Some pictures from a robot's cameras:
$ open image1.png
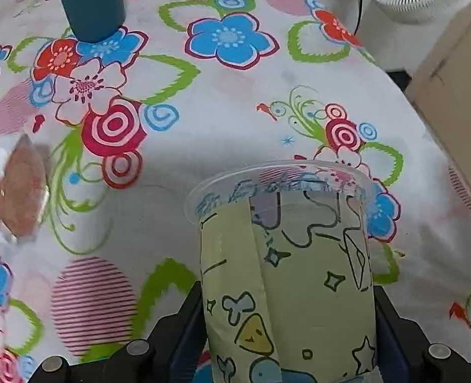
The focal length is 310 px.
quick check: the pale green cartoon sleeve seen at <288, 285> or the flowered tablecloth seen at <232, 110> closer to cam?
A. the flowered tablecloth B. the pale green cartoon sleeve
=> B
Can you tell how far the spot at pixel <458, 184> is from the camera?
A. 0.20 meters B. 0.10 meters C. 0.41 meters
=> A
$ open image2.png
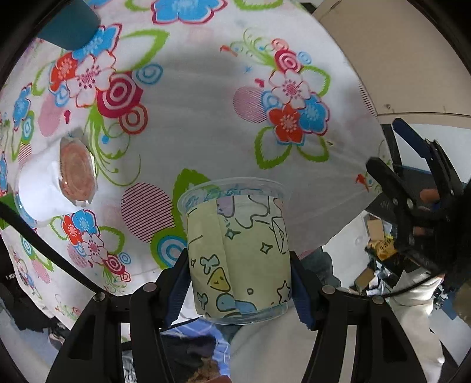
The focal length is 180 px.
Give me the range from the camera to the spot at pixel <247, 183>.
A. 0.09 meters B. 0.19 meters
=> A
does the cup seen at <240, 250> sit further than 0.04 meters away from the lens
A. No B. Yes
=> B
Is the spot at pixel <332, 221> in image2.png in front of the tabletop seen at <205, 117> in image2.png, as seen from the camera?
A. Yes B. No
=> B
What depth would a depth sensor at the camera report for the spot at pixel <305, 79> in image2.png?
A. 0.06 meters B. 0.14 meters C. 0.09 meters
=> B
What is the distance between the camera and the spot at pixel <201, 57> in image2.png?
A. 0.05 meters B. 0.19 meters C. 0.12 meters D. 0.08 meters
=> C
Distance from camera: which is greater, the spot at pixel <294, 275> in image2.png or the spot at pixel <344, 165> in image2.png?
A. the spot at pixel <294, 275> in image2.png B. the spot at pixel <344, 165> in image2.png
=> B
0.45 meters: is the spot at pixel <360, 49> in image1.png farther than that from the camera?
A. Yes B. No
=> B
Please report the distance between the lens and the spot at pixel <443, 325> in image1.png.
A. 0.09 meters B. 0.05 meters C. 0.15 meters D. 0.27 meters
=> C
